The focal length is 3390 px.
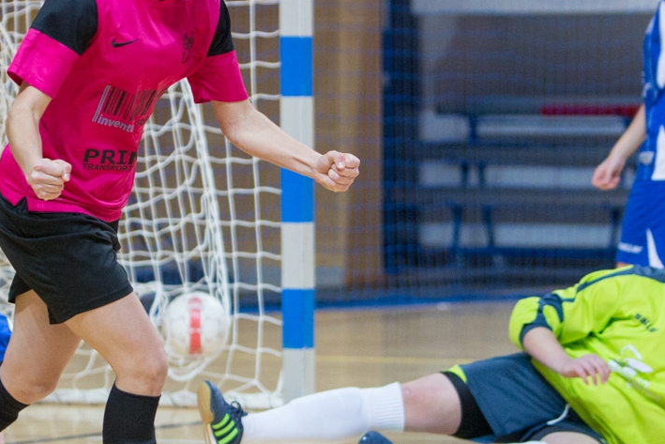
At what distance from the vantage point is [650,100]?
9695 mm

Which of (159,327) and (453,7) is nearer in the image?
(159,327)

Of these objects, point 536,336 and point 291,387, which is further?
point 291,387

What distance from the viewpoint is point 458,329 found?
1629 centimetres

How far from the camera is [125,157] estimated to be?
6113 mm

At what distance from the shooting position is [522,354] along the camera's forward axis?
8.53 m

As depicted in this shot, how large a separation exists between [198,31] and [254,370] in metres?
6.91

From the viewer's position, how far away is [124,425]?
600 centimetres

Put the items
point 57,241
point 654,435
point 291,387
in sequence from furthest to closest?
point 291,387 → point 654,435 → point 57,241

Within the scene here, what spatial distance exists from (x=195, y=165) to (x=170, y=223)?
24.4 inches

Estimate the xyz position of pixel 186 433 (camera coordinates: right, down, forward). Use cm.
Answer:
(-45, 65, 1043)

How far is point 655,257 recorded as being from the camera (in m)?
9.41

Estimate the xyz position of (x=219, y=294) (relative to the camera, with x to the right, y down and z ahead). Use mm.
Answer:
(-456, 290, 13643)

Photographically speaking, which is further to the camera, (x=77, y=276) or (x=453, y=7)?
(x=453, y=7)

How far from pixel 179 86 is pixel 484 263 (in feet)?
33.2

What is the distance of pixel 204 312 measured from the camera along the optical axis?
11072mm

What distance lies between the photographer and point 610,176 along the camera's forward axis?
9.97 m

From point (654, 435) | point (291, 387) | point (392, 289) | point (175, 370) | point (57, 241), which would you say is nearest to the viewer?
point (57, 241)

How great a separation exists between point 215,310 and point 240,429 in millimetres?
3117

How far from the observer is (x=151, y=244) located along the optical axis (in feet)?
62.7

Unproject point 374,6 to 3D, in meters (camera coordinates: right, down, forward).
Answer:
(0.26, -1.34, 21.10)

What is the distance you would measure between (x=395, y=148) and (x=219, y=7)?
1617 cm

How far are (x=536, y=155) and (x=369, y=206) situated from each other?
1439 mm
